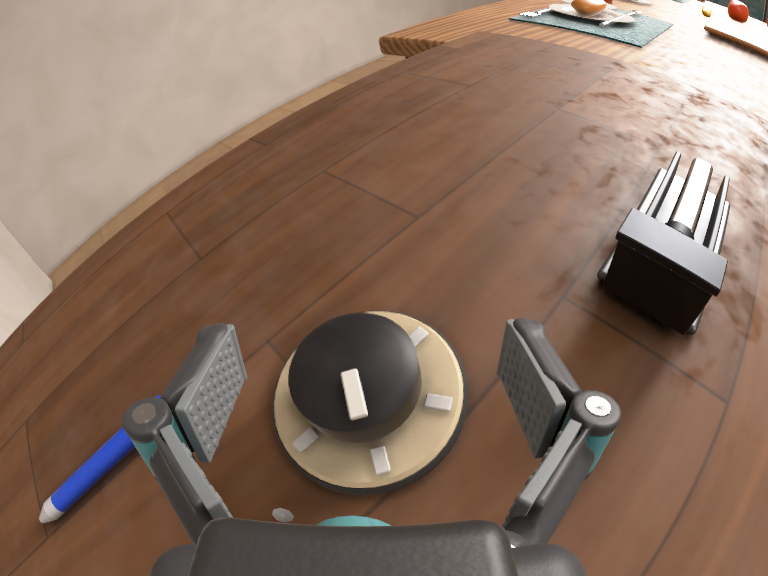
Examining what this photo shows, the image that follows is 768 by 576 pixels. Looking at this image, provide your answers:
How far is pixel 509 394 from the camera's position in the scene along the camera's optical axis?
124 mm

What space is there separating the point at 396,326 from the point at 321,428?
6.3 centimetres

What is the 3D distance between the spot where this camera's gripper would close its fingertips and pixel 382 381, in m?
0.041

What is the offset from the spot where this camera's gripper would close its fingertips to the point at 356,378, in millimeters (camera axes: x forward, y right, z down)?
(34, -7, 19)

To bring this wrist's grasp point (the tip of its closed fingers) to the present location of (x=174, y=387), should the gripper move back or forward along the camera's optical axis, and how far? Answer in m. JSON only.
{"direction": "back", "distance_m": 0.038}

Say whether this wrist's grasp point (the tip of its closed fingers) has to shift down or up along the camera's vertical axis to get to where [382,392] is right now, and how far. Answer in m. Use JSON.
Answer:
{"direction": "down", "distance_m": 0.024}

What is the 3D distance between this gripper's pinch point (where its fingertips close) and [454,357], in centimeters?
8.6

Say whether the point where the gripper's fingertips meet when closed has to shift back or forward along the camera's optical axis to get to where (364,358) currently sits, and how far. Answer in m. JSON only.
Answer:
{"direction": "forward", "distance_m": 0.044}

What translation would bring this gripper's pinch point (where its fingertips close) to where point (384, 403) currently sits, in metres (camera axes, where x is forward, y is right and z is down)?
(0.029, 0.005, 0.029)

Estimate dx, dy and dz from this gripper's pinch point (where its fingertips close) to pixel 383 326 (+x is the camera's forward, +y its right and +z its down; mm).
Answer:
(54, 5, -3)

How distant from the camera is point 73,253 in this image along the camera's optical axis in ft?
6.784

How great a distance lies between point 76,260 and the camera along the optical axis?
199.2 cm

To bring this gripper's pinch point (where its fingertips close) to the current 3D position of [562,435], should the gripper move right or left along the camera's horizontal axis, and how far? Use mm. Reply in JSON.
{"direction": "right", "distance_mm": 48}

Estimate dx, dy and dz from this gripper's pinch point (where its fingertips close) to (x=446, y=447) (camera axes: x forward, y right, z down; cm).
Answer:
(4.2, 3.6, 5.7)

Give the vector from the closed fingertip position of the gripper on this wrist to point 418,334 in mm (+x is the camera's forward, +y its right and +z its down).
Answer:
(81, 25, 4)

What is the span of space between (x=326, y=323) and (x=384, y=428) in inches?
2.51

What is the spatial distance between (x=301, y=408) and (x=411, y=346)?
61 millimetres

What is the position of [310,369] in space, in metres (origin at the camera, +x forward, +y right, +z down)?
(0.180, -0.036, 0.040)

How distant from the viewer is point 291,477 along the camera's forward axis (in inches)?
7.30

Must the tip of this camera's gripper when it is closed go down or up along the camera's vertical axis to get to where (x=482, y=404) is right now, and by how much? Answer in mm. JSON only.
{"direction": "down", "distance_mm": 40}
